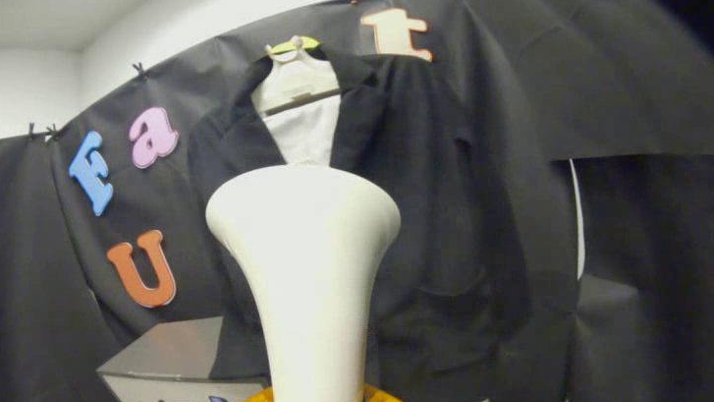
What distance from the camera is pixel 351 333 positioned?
0.111 m

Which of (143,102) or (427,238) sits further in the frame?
(143,102)

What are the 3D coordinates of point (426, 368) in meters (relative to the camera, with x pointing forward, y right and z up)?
(0.379, 0.106, -0.262)

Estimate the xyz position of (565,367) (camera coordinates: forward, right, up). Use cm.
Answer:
(72.2, 71.4, -55.8)

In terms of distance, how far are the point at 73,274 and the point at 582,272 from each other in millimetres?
1841

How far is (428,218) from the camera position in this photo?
0.392 m

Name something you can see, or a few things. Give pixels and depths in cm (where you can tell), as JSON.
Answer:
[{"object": "hanger", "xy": [294, 48]}, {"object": "garment steamer", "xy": [307, 296], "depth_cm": 11.3}, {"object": "white shirt", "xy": [301, 114], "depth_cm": 43.0}, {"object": "grey box", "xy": [168, 384], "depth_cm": 44.6}, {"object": "dark jacket", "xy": [418, 217], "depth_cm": 39.3}]

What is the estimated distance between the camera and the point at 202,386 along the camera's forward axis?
43.2cm

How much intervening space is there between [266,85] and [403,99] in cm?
20.9

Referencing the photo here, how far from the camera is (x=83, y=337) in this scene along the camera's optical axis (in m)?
0.763

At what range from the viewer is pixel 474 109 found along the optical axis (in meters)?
0.872

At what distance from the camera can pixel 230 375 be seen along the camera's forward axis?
1.344 ft

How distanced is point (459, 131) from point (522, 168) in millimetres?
567

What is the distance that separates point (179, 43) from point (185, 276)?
99.8 cm

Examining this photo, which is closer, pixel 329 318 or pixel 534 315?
pixel 329 318

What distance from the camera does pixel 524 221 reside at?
85.9 cm

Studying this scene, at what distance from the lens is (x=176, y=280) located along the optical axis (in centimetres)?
93.8
